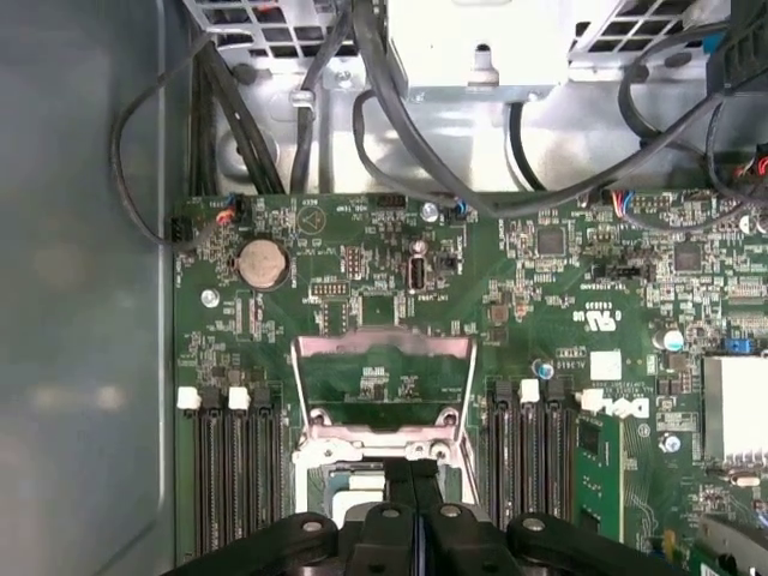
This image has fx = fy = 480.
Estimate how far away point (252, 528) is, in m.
0.201
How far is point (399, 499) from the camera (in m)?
0.122
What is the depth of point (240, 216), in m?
0.190
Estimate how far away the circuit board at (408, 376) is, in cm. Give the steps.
Physical span ≈ 22.4 cm
Edges: (176, 378), (701, 374)
Span in pixels = sqrt((701 - 176)^2 + (378 - 374)^2) = 525 px
Depth = focal length * physical span / span in pixels = 480 * 22.4 / 525 = 20.5 cm
